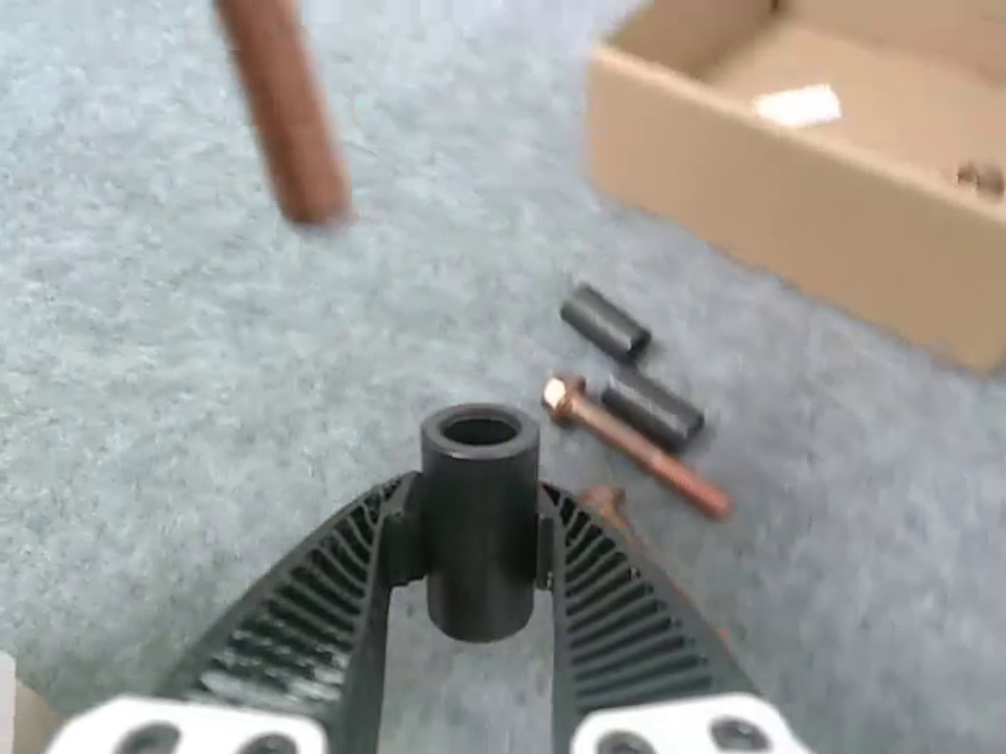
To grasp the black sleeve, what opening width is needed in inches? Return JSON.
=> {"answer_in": 0.8}
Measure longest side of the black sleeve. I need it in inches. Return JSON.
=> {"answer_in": 1.6}
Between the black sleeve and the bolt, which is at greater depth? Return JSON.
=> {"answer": "bolt"}
